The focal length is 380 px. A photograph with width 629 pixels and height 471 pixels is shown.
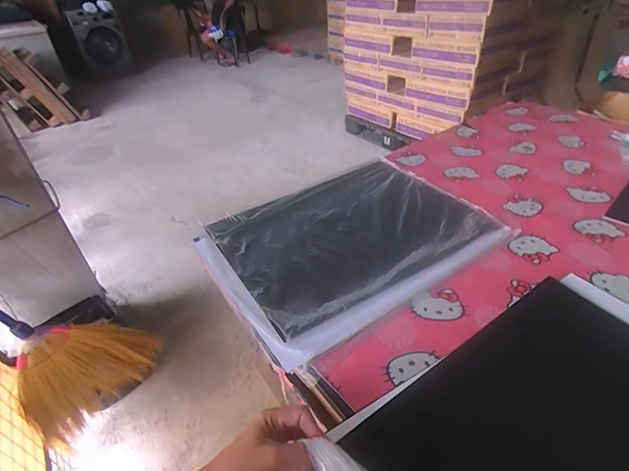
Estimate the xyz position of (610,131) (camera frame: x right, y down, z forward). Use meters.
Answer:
(0.872, -0.306, 1.112)

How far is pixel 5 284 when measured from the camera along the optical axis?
1334 mm

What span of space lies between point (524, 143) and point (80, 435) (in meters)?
1.833

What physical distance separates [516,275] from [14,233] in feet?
4.891

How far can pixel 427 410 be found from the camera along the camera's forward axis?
0.556 m

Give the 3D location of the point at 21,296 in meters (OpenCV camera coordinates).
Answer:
(-1.070, 0.222, 1.377)

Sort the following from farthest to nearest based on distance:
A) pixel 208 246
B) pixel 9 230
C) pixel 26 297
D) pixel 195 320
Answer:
pixel 195 320 → pixel 26 297 → pixel 9 230 → pixel 208 246

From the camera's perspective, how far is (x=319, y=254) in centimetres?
75.1

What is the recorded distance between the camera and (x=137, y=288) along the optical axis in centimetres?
220.6

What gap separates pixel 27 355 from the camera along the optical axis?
46.69 inches

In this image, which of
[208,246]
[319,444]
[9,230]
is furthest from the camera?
[9,230]

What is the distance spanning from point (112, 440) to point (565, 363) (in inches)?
62.08

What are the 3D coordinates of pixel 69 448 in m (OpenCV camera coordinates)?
(-0.892, 0.778, 1.374)

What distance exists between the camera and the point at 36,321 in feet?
4.680

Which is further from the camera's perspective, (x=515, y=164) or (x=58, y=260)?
(x=58, y=260)

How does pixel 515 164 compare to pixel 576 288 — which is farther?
pixel 515 164

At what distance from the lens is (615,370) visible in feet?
1.639

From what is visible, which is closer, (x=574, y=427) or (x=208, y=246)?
(x=574, y=427)

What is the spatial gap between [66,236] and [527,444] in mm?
1512

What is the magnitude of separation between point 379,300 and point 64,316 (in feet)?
4.542

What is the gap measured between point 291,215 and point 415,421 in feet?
1.626

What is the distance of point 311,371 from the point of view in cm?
54.0

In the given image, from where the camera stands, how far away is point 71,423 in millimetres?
1382
